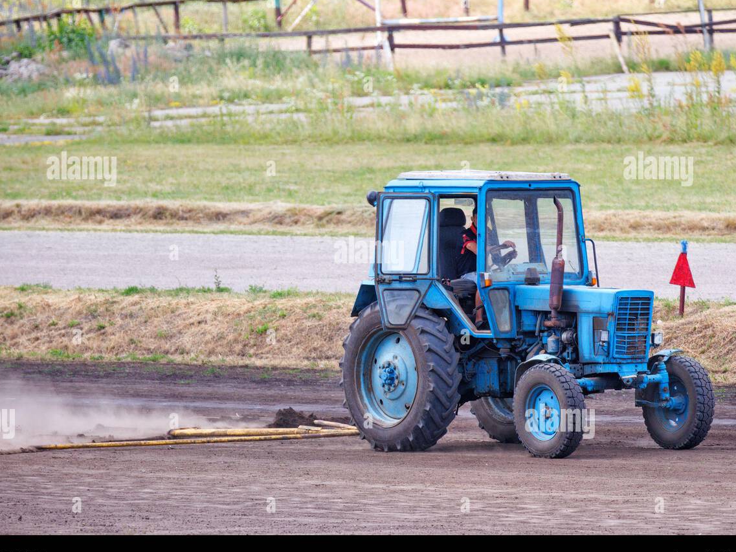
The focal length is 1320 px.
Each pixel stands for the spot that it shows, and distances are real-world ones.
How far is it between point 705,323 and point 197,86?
999 inches

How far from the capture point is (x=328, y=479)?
955cm

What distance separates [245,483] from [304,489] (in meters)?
0.51

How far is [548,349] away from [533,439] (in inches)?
28.2

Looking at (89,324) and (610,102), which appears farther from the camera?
(610,102)

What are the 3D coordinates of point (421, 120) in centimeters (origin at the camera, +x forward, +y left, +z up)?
(3093, -126, 363)

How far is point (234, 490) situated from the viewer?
911cm

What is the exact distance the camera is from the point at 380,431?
10946 millimetres

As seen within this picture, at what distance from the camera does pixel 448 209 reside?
11.0 metres

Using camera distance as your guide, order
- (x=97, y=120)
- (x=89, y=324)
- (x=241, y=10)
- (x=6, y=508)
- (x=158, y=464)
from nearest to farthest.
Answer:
(x=6, y=508) → (x=158, y=464) → (x=89, y=324) → (x=97, y=120) → (x=241, y=10)

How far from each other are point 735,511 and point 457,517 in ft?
5.61

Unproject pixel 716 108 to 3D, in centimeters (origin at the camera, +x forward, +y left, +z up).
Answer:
(2848, -751, 361)

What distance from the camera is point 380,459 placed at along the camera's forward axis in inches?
412

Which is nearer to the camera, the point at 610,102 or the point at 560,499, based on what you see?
the point at 560,499

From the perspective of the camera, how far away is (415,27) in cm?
3967

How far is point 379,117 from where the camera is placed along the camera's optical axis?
104 ft

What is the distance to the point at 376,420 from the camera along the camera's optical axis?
11102 mm

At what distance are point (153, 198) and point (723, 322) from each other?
46.3ft

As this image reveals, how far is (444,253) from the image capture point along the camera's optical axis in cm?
1096

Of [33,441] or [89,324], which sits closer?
[33,441]

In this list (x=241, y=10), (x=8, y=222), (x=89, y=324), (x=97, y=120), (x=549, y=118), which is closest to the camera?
(x=89, y=324)

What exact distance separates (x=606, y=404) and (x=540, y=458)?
363cm

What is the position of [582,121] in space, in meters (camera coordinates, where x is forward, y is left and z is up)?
(29.70, -4.83, 3.47)
